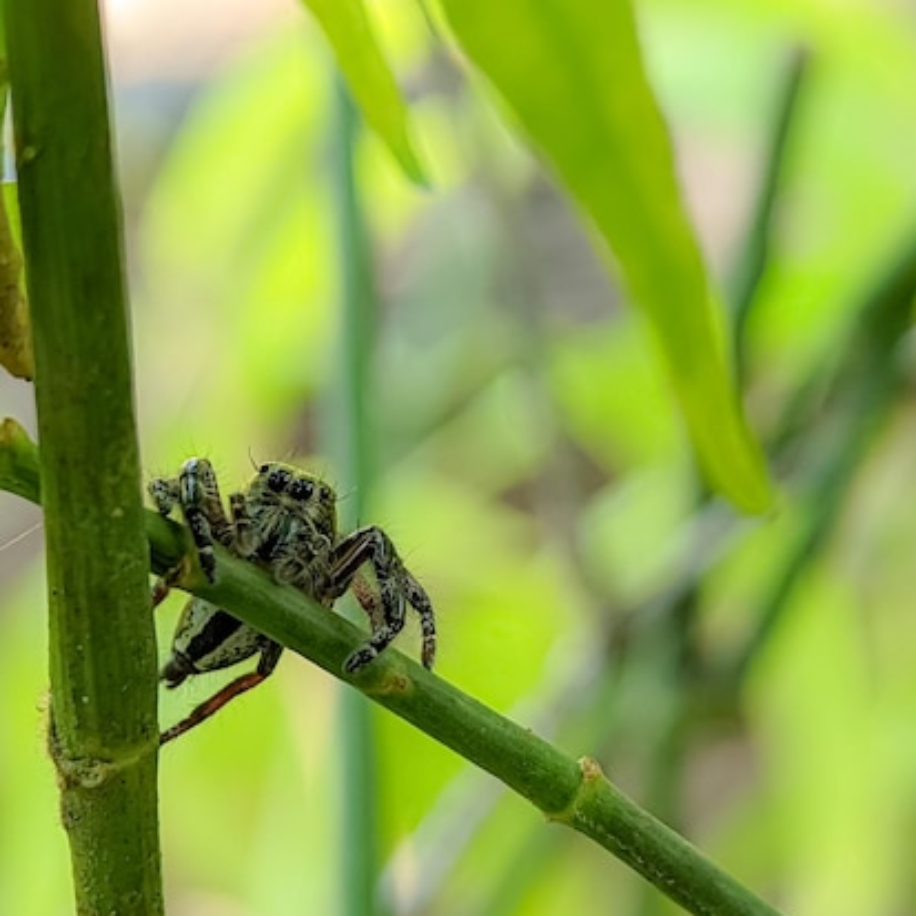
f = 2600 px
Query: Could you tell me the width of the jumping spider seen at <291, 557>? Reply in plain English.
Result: I'd say 1.0 cm.
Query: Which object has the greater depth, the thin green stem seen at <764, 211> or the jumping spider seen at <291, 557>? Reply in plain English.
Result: That's the thin green stem.
